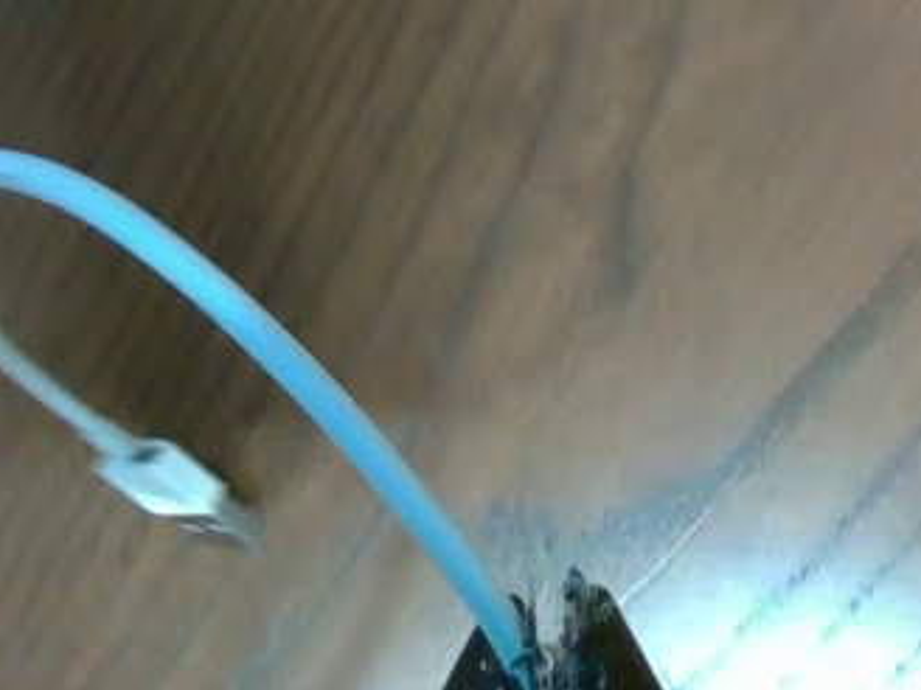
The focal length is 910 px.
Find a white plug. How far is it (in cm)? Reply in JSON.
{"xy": [153, 469], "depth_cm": 15.6}
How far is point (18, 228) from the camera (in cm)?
15.6
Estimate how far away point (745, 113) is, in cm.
16.5
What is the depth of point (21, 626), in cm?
15.9
